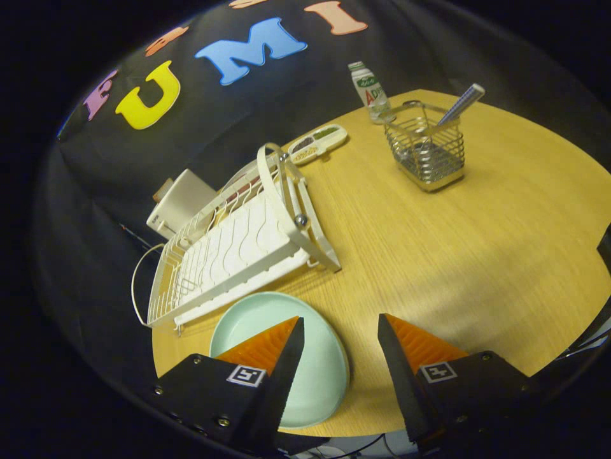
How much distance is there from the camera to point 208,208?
41.5 cm

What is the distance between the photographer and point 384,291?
178 millimetres

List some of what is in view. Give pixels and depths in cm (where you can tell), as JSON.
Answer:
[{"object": "wooden counter", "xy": [501, 255], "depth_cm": 12.9}, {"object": "spoon", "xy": [462, 104]}, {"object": "white dish rack", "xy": [240, 248], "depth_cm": 36.0}, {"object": "compartment tray", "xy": [318, 143], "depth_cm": 46.8}]

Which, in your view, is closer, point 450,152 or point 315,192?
point 450,152

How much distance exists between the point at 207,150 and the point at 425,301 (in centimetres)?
83.5

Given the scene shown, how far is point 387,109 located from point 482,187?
30.9 cm

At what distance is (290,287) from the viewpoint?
0.808ft

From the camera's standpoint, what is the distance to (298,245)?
17.8 cm

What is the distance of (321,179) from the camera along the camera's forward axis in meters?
0.385

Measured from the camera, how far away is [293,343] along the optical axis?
112 mm

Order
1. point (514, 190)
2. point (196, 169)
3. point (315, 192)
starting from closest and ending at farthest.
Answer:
point (514, 190) < point (315, 192) < point (196, 169)

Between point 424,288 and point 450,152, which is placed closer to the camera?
point 424,288

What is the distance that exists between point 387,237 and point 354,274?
0.199 ft

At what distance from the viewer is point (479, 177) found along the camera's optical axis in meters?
0.199

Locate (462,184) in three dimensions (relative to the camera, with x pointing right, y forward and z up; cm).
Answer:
(19.9, 20.8, 7.1)

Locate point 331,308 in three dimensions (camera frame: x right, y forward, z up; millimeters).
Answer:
(24, 196, -91)

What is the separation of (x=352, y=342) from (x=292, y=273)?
12.8cm

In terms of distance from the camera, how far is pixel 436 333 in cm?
12.3
